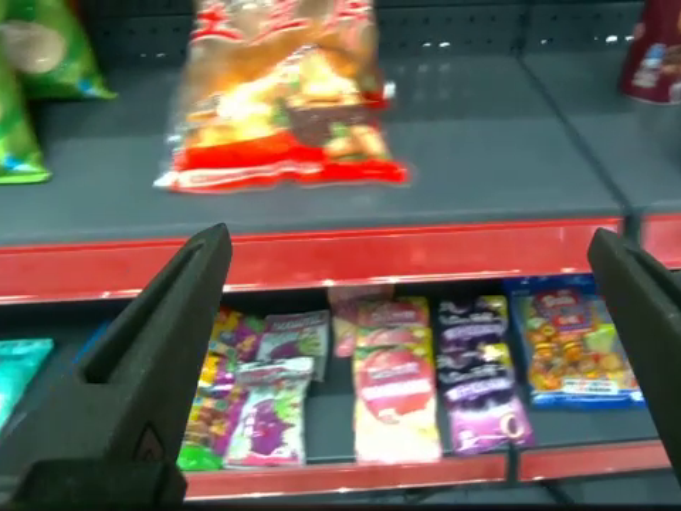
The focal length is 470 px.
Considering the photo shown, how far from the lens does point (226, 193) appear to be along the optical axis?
0.353 m

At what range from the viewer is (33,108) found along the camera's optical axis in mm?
482

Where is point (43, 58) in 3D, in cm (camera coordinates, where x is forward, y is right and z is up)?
(45.4, -26.9, 18.0)

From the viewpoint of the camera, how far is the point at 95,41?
0.525 metres

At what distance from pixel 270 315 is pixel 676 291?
0.704 metres

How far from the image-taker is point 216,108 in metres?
0.353

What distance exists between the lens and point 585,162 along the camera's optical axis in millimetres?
356

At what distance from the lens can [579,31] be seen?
500 millimetres

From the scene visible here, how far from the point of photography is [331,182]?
0.353 m

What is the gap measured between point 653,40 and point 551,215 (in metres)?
0.229

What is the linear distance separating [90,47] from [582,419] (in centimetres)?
73.1

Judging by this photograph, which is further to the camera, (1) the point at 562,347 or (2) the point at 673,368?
(1) the point at 562,347

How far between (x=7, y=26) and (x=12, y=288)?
0.263 metres

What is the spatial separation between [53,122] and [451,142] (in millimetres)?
369

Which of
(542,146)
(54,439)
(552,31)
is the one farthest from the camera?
(552,31)

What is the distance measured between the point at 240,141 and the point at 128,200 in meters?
0.092

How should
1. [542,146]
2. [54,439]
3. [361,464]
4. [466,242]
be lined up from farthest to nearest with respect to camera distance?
[361,464]
[542,146]
[466,242]
[54,439]

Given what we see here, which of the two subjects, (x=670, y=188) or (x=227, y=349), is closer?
(x=670, y=188)

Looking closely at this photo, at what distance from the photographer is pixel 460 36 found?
50.9cm

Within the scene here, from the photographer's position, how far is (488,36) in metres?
0.507

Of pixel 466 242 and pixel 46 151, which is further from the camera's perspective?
pixel 46 151

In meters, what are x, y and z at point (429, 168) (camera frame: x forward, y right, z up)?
(0.362, 0.072, 0.068)

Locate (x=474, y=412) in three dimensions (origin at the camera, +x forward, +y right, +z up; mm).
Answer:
(613, 185, -214)
